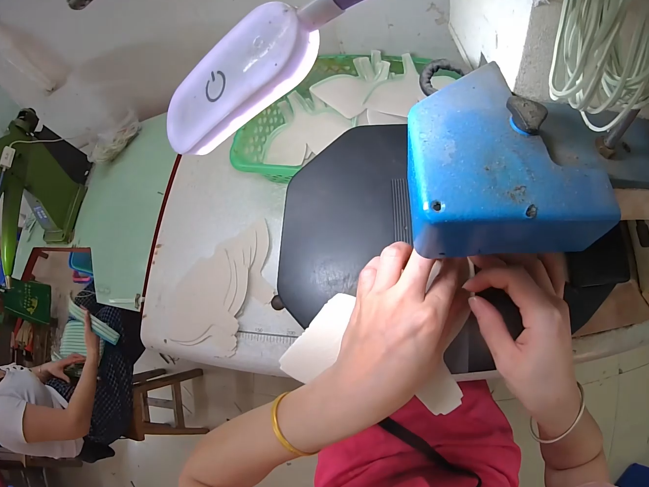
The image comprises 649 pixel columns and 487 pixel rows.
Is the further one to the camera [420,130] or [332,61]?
[332,61]

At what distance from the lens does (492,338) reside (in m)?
0.17

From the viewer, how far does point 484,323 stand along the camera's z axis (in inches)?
7.00

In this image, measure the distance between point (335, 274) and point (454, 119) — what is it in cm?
14.9

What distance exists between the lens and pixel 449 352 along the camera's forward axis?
0.20 m

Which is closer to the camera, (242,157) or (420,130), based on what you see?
(420,130)

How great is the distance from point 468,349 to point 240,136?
16.68 inches

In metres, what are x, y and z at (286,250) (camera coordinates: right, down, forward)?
(-0.032, 0.006, 0.256)

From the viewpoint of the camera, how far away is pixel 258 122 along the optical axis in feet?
1.55

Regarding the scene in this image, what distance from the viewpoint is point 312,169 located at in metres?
0.28

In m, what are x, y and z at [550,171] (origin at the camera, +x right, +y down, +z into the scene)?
(0.109, -0.034, 0.112)

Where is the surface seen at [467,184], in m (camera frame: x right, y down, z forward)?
(0.062, -0.026, 0.120)

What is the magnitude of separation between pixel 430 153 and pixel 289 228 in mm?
156

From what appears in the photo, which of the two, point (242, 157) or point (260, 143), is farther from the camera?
point (260, 143)

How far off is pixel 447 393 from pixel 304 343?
11.7 centimetres

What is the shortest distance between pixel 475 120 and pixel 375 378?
0.15 metres

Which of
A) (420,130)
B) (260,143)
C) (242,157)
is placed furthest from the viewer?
(260,143)

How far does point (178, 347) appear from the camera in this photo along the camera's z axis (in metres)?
0.44

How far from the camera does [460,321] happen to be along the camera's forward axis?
205 mm

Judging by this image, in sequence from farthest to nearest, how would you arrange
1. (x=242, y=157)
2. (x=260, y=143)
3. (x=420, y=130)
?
(x=260, y=143)
(x=242, y=157)
(x=420, y=130)

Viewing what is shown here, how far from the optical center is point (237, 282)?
44.7 centimetres

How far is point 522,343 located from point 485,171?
0.386ft

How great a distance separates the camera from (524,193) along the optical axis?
11.3 centimetres
